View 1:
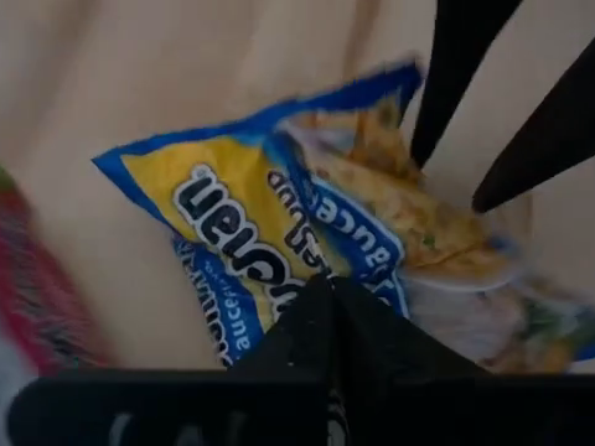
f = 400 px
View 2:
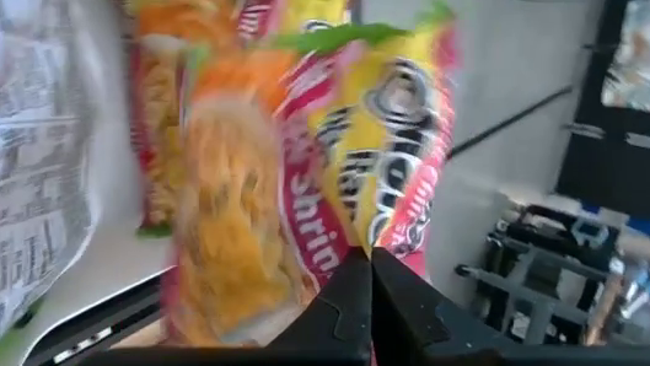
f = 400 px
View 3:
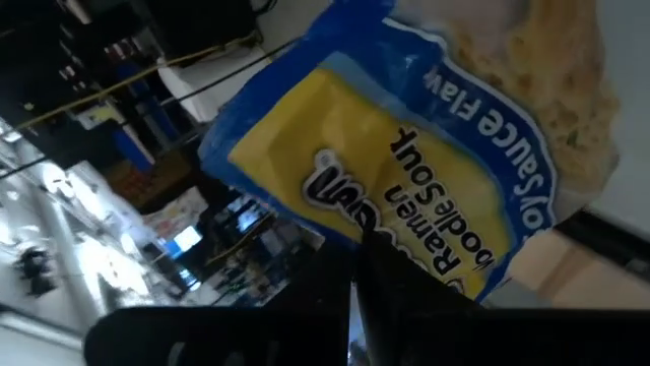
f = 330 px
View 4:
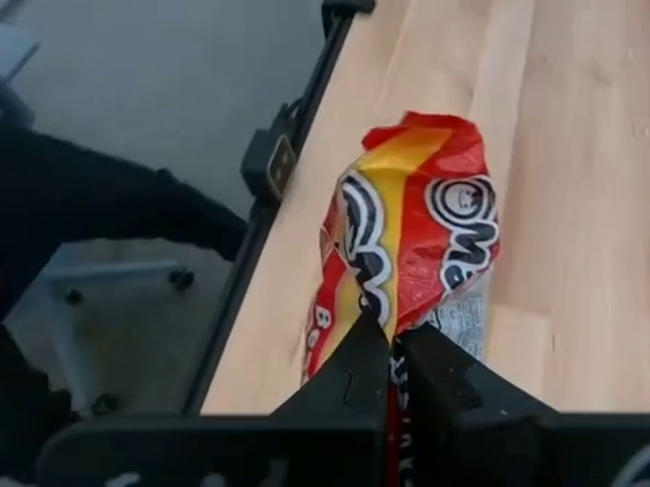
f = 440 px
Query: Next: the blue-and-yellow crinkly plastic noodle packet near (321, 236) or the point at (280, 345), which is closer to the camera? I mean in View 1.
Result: point at (280, 345)
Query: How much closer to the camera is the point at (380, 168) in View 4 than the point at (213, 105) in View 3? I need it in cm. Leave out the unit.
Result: 189.4
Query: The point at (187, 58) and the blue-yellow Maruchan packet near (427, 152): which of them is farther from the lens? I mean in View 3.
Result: point at (187, 58)
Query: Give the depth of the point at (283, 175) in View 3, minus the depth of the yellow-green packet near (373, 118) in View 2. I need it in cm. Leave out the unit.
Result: -2.6
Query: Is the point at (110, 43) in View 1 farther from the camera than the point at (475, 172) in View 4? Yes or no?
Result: yes
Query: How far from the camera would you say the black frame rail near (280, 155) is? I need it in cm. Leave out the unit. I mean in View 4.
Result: 37.3
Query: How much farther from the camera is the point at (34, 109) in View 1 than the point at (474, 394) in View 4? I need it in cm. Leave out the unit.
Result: 10.7
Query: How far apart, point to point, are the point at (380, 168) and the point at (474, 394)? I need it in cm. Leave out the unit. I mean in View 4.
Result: 5.5
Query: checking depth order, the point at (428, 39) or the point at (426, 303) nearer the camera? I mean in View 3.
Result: point at (426, 303)
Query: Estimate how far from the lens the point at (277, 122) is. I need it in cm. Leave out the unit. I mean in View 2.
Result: 12.9
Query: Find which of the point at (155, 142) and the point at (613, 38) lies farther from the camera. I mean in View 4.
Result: point at (155, 142)
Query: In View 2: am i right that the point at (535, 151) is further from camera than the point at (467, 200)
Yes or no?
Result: yes
